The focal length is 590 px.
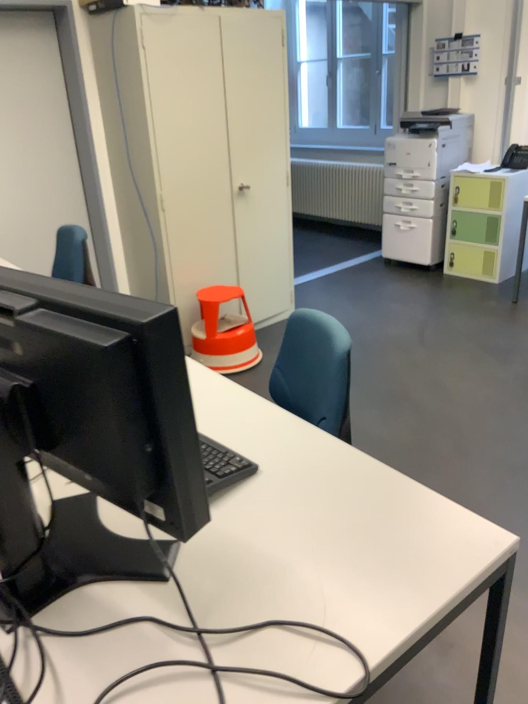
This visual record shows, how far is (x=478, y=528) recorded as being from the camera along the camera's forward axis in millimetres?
1096

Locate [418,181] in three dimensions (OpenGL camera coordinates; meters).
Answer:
(1.23, 1.29, -4.71)

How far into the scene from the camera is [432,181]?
15.2 ft

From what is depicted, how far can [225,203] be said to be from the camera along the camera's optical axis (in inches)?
139

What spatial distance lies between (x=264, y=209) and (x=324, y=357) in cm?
233

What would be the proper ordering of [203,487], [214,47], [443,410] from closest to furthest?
[203,487] < [443,410] < [214,47]

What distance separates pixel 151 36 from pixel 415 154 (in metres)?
2.49

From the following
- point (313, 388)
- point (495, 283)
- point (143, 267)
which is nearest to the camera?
point (313, 388)

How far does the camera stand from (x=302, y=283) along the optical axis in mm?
4582

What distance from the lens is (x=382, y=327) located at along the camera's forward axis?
3.86 meters

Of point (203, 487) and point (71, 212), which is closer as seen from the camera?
point (203, 487)

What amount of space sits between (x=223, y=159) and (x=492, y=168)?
222 centimetres

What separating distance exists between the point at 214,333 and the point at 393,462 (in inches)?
53.5

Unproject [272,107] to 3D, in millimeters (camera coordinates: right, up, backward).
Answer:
(57, 1440, -3598)

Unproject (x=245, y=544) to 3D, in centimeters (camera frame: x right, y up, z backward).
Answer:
(-3, -37, -108)

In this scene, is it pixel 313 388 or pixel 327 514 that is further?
pixel 313 388

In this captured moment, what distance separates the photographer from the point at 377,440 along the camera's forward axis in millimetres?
2668

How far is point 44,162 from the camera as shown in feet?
11.4

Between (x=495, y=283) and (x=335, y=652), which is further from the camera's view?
(x=495, y=283)

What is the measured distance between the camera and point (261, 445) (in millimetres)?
1372

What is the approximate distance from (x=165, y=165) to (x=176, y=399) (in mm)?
2681

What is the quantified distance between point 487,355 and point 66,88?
287 cm

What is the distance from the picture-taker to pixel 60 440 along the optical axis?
2.97ft
